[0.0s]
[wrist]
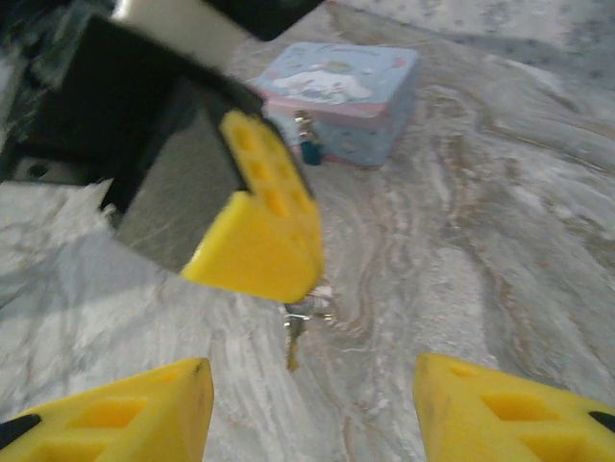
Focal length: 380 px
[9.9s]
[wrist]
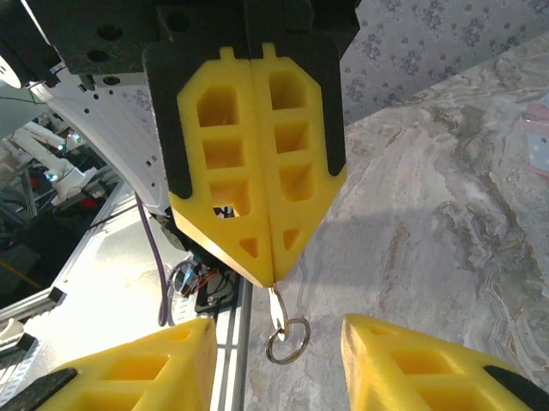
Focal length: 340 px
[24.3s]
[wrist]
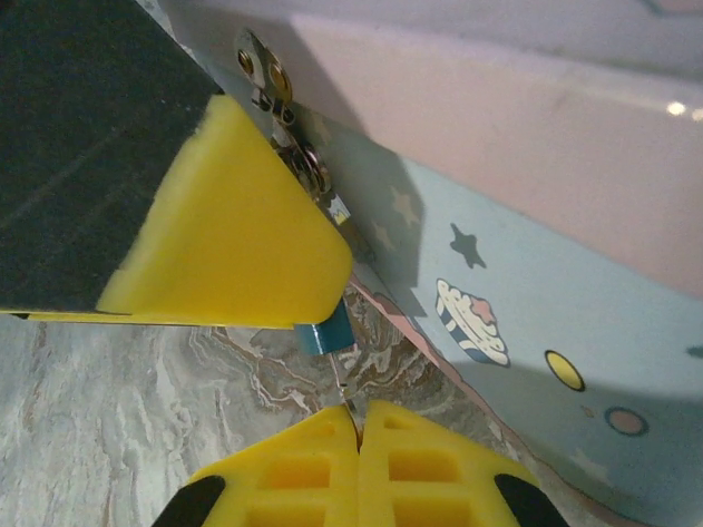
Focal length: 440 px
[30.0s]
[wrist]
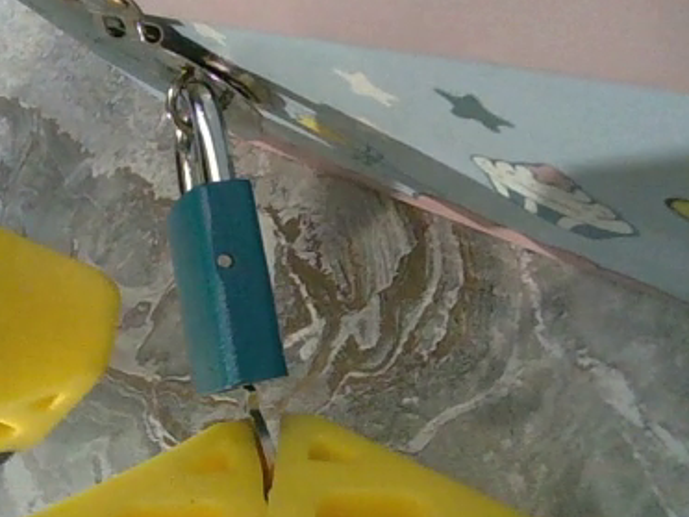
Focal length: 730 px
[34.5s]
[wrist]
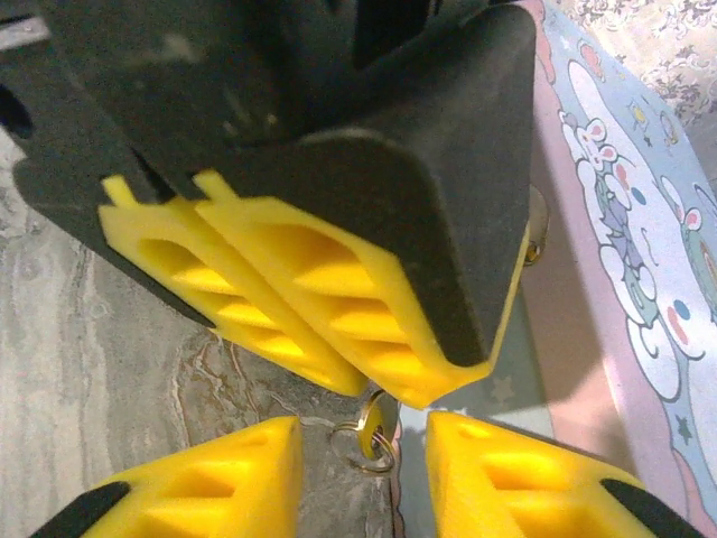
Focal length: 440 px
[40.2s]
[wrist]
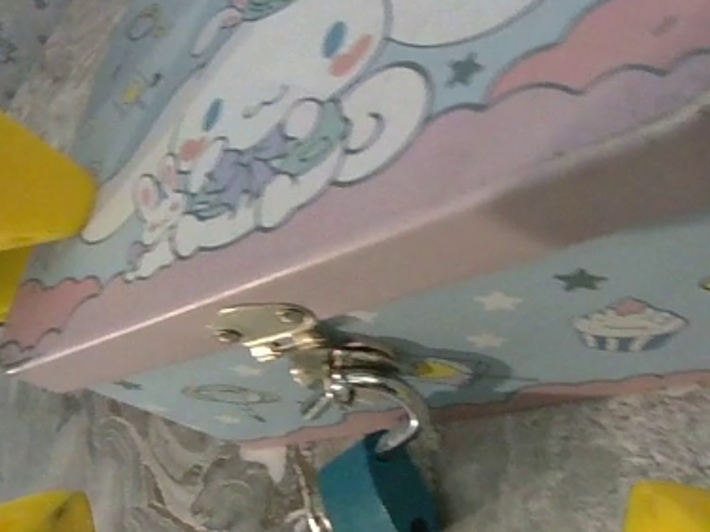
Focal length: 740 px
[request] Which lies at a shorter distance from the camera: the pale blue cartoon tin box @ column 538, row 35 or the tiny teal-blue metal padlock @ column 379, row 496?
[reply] the pale blue cartoon tin box
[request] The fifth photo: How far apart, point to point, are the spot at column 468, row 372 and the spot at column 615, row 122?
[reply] roughly 0.119 m
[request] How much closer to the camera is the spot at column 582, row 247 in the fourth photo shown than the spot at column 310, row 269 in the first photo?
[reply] 0.029 m
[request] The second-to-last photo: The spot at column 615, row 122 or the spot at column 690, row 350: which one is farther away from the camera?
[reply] the spot at column 615, row 122
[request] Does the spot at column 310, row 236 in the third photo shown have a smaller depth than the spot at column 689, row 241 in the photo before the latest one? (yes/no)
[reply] yes
